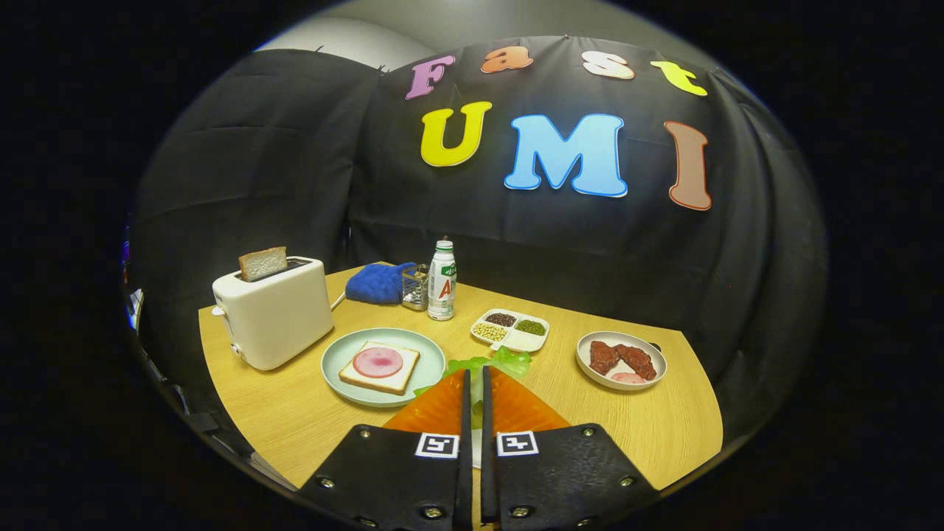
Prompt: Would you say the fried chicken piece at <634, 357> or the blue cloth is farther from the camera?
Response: The blue cloth

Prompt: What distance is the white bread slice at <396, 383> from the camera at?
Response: ~0.302 m

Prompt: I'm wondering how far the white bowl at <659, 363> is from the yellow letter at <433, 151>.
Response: ~1.022 m

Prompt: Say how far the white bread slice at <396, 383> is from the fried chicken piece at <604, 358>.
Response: ~0.381 m

